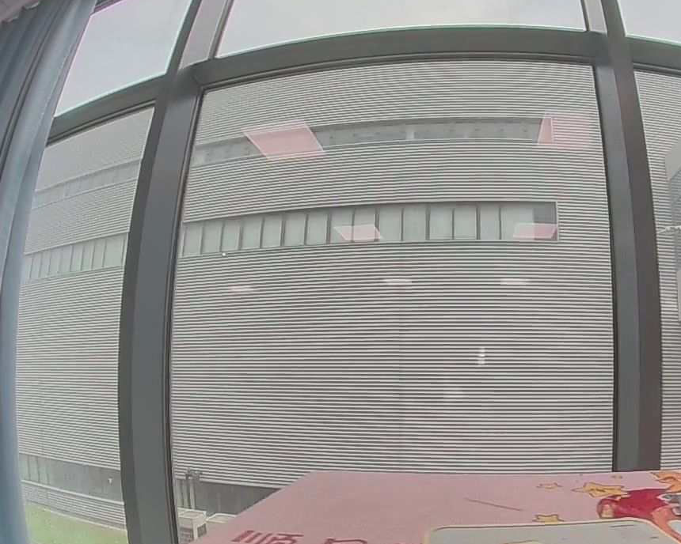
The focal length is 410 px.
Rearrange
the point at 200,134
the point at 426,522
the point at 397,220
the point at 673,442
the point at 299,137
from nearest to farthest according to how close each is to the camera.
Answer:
the point at 426,522, the point at 673,442, the point at 397,220, the point at 299,137, the point at 200,134

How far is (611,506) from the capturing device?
0.396 metres

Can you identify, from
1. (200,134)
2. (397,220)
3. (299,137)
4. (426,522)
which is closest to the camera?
(426,522)

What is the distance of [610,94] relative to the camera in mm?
1041

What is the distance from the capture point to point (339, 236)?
1.257m

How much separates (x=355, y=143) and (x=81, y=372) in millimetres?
1233

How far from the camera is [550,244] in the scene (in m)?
1.054

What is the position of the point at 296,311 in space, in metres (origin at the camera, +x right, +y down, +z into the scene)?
(-0.130, 0.114, 1.244)

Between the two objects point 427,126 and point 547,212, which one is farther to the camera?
point 427,126

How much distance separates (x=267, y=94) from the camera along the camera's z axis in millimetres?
1481

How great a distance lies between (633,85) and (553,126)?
27.4cm

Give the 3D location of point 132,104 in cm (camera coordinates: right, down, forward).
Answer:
(-80.8, -65.5, 157.9)

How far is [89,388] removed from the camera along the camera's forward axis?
1.415 metres

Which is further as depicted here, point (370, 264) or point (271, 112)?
point (271, 112)

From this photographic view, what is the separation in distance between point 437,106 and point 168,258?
98.5cm

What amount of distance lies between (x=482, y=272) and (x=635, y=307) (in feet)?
1.368

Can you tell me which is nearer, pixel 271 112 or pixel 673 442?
pixel 673 442

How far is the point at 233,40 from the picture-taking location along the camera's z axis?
163.3 centimetres

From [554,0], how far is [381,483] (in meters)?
1.592

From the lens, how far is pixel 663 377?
83.8 centimetres

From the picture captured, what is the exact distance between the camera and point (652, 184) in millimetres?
977

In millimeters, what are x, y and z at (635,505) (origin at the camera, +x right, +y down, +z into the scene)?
(368, 290, 382)

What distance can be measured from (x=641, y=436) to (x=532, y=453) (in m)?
0.291
